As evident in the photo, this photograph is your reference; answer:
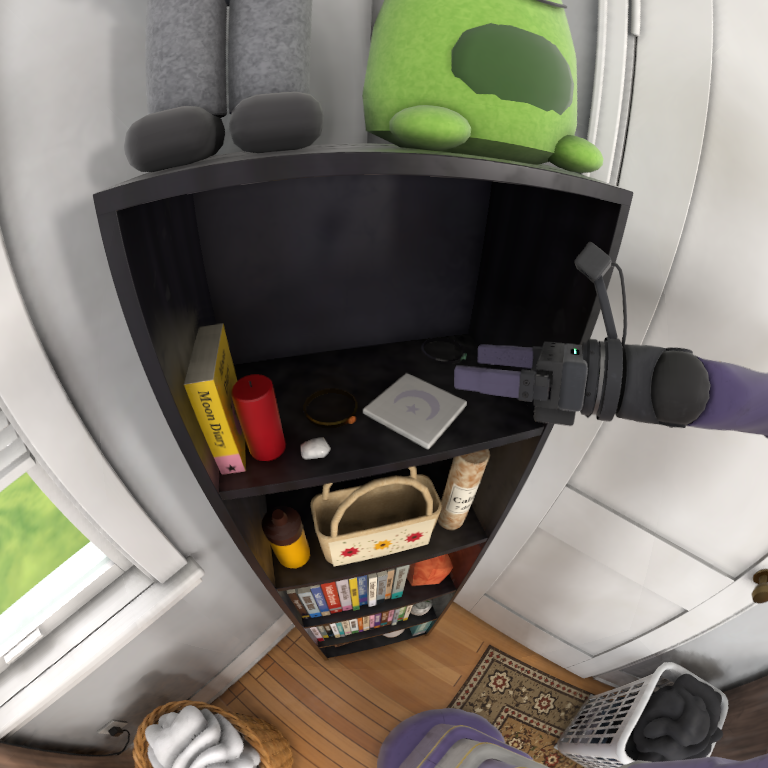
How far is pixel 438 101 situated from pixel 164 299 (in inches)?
10.23

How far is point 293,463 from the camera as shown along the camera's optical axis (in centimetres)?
37.5

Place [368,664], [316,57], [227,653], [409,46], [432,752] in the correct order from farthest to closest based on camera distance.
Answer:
[368,664], [227,653], [432,752], [316,57], [409,46]

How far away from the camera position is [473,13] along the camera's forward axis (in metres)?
0.157

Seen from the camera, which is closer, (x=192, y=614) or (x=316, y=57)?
(x=316, y=57)

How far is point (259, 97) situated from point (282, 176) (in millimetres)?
96

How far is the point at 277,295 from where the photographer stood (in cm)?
46.4

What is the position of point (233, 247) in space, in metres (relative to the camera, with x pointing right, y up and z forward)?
(-0.187, 0.170, 0.405)

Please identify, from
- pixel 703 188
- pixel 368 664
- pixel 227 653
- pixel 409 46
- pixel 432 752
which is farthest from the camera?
pixel 368 664

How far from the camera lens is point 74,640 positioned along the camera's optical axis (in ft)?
1.330

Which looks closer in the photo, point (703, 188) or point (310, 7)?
point (310, 7)

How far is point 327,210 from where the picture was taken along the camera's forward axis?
0.411 m

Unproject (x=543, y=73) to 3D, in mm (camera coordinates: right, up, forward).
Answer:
(119, 232, 183)

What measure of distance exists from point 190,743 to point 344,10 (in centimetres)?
144.6

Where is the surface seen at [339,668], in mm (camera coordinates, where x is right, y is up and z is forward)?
(-169, -1080, 1080)

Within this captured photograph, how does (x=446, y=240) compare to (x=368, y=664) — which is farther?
(x=368, y=664)

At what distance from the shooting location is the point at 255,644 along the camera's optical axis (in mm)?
1018

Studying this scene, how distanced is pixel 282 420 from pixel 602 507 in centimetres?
65.1

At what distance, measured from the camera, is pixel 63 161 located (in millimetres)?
222

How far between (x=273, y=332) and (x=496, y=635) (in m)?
1.433

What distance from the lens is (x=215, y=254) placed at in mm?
402

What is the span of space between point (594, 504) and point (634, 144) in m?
0.662

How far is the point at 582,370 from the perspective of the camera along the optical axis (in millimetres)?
243
